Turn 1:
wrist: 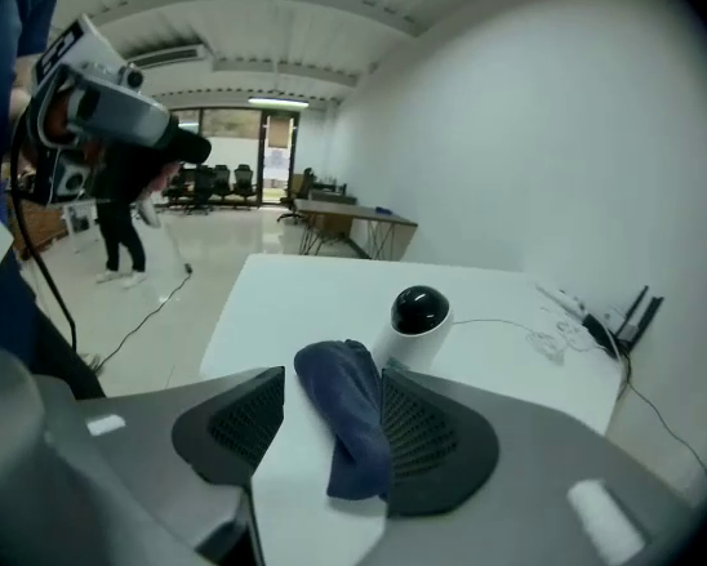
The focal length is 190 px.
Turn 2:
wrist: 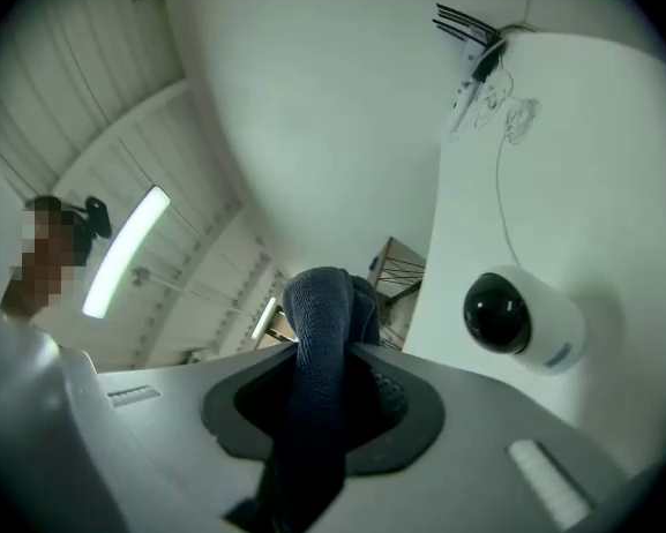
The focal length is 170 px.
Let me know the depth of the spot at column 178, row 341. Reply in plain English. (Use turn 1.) It's 89.8 cm away.
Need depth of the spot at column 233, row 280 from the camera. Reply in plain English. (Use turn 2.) Maybe 292.7 cm.
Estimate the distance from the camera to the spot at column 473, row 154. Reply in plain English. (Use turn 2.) 33.6 cm or so.
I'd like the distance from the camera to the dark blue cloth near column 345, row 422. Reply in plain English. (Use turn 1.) 12.4 cm from the camera.
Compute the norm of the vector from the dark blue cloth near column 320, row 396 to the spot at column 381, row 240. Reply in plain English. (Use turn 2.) ~161.7 cm
